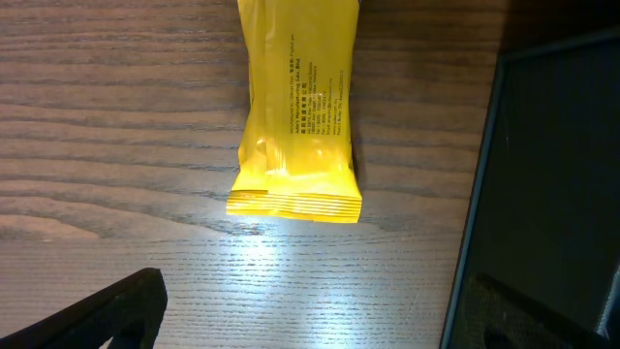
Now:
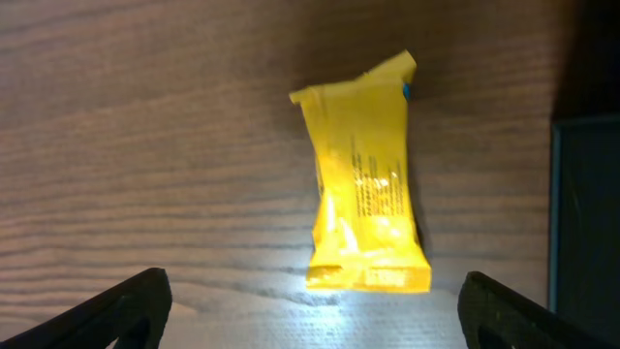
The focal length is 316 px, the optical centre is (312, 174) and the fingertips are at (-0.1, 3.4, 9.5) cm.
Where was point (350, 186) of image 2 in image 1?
[284, 96]
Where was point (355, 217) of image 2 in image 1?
[286, 134]
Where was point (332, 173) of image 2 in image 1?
[265, 78]
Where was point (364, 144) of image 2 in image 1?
[305, 48]
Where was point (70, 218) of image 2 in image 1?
out of view
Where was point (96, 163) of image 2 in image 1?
out of view
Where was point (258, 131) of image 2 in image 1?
[182, 26]
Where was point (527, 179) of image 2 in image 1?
[466, 116]
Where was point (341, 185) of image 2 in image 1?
[274, 94]
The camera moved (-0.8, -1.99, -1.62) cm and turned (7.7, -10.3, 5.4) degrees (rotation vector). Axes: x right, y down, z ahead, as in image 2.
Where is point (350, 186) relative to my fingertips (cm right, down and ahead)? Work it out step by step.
Same point in image 1: (284, 96)
Lens distortion: small
Corrected for the turn = (284, 96) rotated by (-7.7, 10.3, -5.4) degrees = (336, 140)
Disparity in y = 140 - 186 = -46 px
Pixels from centre = 140 - 174 = -34 px
Depth = (focal length × move down - pixels from centre × move ahead) / disparity = (316 × (-1.99) - (-34) × (-1.62)) / (-46) = (-628.84 - 55.08) / (-46) = -683.92 / (-46) = 14.9 cm
Right of the camera = (x - centre x) × depth / focal length = (350 - 312) × 14.9 / 316 = 1.8 cm
Down from the camera = (y - centre y) × depth / focal length = (186 - 174) × 14.9 / 316 = 0.6 cm
From the fingertips = (right, down, depth) - fingertips = (1.8, 0.6, 14.9) - (-0.1, 3.4, 9.5) = (1.9, -2.8, 5.4) cm
Would closing now pinch that exact spot? no
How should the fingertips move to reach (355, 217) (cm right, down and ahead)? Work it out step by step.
Same point in image 1: (286, 134)
Lens distortion: small
Corrected for the turn = (286, 134) rotated by (-7.7, 10.3, -5.4) degrees = (341, 177)
Disparity in y = 177 - 217 = -40 px
Pixels from centre = 177 - 174 = 3 px
Depth = (focal length × move down - pixels from centre × move ahead) / disparity = (316 × (-1.99) - 3 × (-1.62)) / (-40) = (-628.84 - (-4.86)) / (-40) = -623.98 / (-40) = 15.6 cm
Right of the camera = (x - centre x) × depth / focal length = (355 - 312) × 15.6 / 316 = 2.1 cm
Down from the camera = (y - centre y) × depth / focal length = (217 - 174) × 15.6 / 316 = 2.1 cm
From the fingertips = (right, down, depth) - fingertips = (2.1, 2.1, 15.6) - (-0.1, 3.4, 9.5) = (2.2, -1.3, 6.1) cm
Would closing now pinch that exact spot? no
